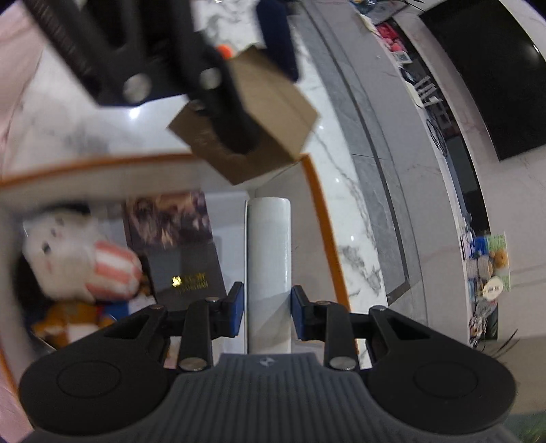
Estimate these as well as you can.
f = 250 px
(1) Pixel (395, 102) or pixel (231, 390): which one is nearer the camera?
Options: pixel (231, 390) | pixel (395, 102)
Solution: pixel (231, 390)
(2) For this image, determine the depth of pixel (423, 246).
Options: 1418.7 centimetres | 648.5 centimetres | 135.5 centimetres | 296.4 centimetres
Solution: 135.5 centimetres
(3) What distance separates pixel (216, 332) from the camera?
Options: 5.3 centimetres | 9.1 centimetres
Solution: 9.1 centimetres
(4) Estimate the real-world distance between pixel (216, 332) and pixel (231, 390).
Options: 41.5 centimetres | 19.9 centimetres | 9.6 centimetres | 4.6 centimetres
Solution: 4.6 centimetres
(5) depth of pixel (390, 267)
Options: 110.9 centimetres | 63.2 centimetres
Solution: 110.9 centimetres
(6) If I'm looking through this camera, how far away is pixel (365, 259)?
Options: 38.7 centimetres | 20.9 centimetres
Solution: 38.7 centimetres
(7) How far do you reckon pixel (365, 259) is from pixel (395, 102)?
Options: 190.5 centimetres | 129.3 centimetres
Solution: 129.3 centimetres
(8) Pixel (360, 108) — depth?
Options: 130.1 centimetres | 86.5 centimetres
Solution: 130.1 centimetres
